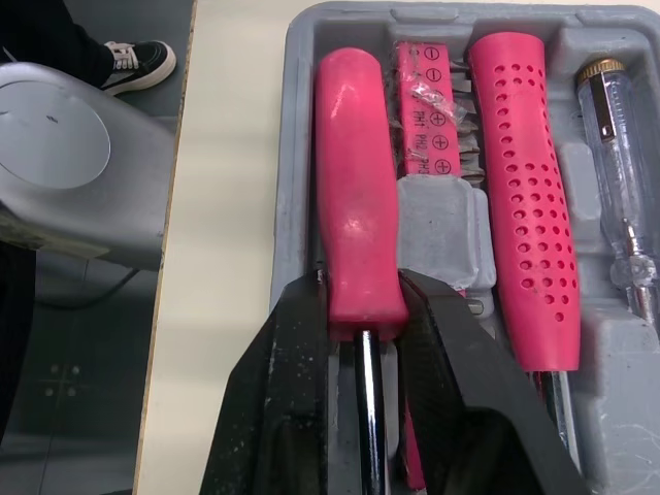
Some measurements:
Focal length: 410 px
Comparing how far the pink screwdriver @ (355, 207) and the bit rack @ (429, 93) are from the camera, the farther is the bit rack.
